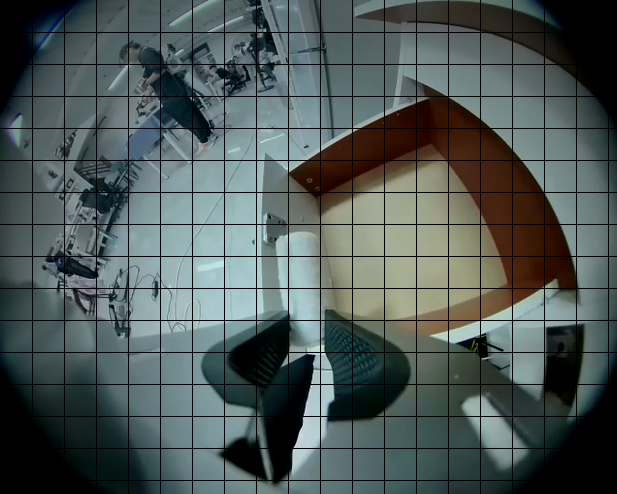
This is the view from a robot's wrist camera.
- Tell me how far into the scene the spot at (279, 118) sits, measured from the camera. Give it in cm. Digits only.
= 141.1
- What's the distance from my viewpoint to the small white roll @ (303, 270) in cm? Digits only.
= 10.6
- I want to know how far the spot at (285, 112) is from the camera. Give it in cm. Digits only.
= 144.9
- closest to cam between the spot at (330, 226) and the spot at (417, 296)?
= spot at (417, 296)
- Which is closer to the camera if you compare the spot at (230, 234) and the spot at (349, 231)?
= spot at (349, 231)
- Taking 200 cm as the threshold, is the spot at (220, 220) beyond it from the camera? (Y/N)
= N.
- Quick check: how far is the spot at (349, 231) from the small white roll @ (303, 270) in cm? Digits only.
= 18.2
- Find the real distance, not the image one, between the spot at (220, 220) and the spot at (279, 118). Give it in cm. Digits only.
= 143.9
